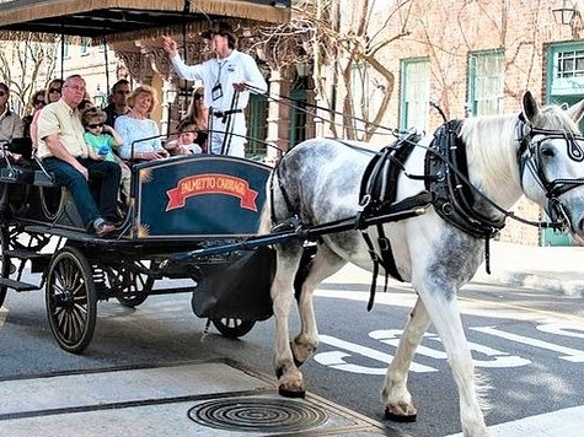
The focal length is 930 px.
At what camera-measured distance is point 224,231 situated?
7.67m

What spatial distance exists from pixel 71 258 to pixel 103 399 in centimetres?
180

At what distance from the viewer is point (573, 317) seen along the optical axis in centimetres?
1091

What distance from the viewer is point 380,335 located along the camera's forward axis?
29.8 feet

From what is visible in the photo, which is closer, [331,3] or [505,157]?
[505,157]

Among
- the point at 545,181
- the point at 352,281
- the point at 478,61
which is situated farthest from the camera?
the point at 478,61

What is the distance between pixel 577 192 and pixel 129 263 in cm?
413

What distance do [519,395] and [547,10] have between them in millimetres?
13090

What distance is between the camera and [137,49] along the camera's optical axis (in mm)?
16980

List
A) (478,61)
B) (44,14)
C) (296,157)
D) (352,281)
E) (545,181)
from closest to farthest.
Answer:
(545,181)
(296,157)
(44,14)
(352,281)
(478,61)

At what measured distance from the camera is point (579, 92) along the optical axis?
18.1 meters

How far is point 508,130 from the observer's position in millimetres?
5331

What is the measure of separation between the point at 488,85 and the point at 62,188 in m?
13.5

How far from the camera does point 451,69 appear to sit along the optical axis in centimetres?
2061

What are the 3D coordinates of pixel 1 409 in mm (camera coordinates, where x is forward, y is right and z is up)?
(6089, -1911, -1259)

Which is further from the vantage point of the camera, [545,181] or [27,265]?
[27,265]

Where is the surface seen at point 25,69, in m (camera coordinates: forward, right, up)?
(39.56, -11.36, 6.36)

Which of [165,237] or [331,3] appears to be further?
[331,3]

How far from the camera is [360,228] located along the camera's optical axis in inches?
232

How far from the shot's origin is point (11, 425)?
5.72m

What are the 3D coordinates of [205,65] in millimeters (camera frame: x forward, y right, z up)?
(8490, -784, 1395)

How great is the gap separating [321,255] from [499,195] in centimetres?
199

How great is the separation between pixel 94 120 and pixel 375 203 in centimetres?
358
